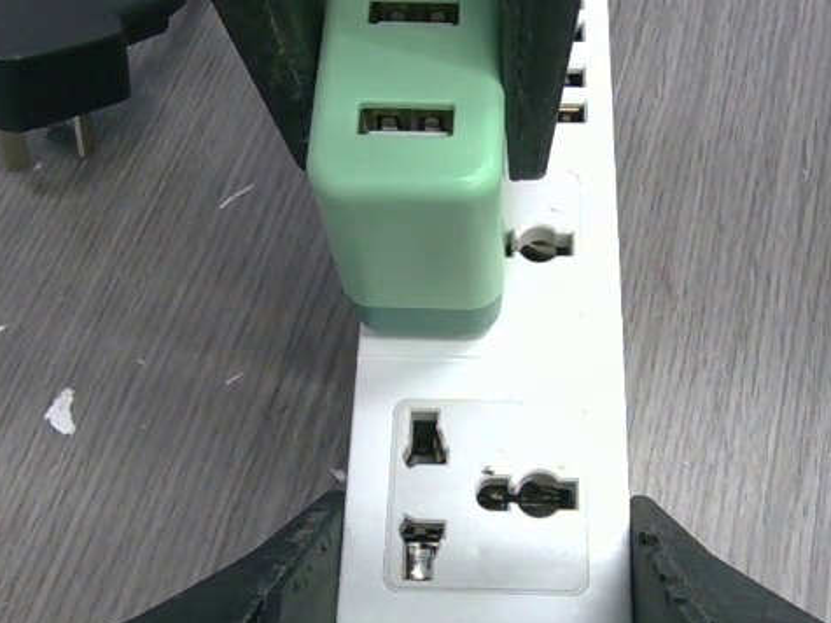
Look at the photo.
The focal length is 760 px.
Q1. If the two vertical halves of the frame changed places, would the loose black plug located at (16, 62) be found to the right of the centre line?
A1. yes

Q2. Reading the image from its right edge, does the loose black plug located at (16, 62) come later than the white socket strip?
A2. yes

